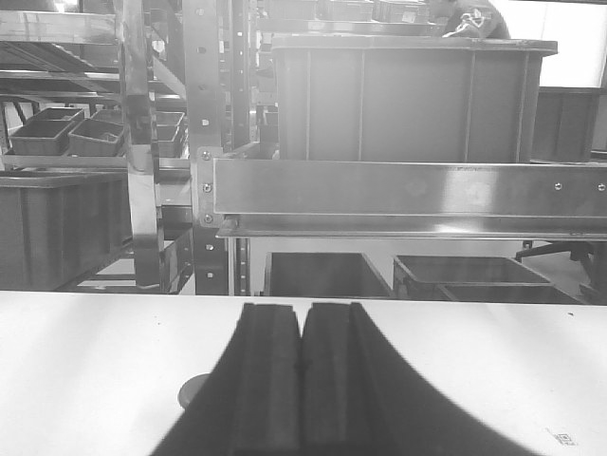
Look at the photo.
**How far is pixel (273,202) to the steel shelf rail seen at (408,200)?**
They're about 0.172 m apart.

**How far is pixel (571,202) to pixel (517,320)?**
~0.169 m

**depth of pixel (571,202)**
Somewhere near 0.604 m.

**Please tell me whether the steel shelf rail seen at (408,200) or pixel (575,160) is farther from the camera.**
That's pixel (575,160).

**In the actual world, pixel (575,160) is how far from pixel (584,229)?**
Roughly 0.480 m.

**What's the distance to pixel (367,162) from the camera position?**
0.585 m from the camera.

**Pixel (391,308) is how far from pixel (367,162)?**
Estimated: 0.184 m.

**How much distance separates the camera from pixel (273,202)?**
Roughly 0.591 m.

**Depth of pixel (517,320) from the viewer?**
Its depth is about 0.631 m.

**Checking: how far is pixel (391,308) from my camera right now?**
Approximately 0.586 m.

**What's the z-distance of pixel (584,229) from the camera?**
The camera is 0.627 m from pixel (584,229).

